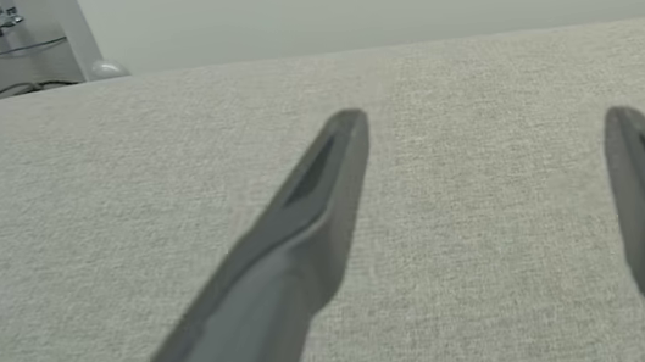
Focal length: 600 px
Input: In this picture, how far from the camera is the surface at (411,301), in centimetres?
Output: Approximately 22.7 centimetres.
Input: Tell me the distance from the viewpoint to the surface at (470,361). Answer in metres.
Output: It's about 0.204 metres away.
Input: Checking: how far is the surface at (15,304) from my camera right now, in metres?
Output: Somewhere near 0.278 metres.
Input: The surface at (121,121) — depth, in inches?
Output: The surface at (121,121) sits about 15.0 inches away.
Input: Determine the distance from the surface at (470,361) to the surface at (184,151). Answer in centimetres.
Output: I get 19.3 centimetres.
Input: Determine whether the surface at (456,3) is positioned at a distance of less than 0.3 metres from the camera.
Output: No.
